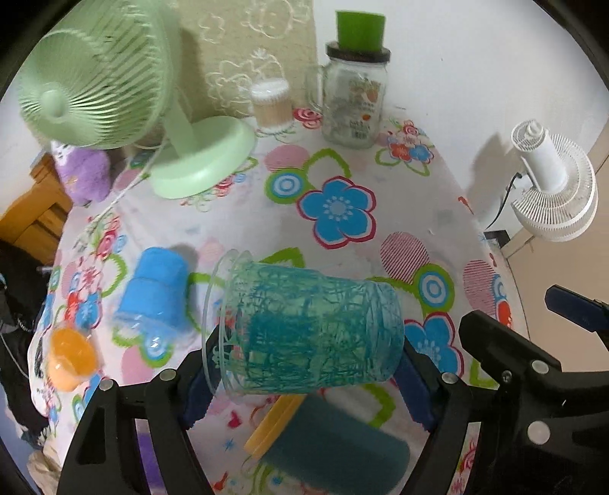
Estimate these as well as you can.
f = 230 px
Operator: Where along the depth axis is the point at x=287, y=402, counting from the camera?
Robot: 129mm
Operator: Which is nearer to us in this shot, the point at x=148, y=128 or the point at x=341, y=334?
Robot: the point at x=341, y=334
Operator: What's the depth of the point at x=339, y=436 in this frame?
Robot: 118mm
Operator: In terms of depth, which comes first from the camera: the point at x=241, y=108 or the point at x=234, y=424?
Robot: the point at x=234, y=424
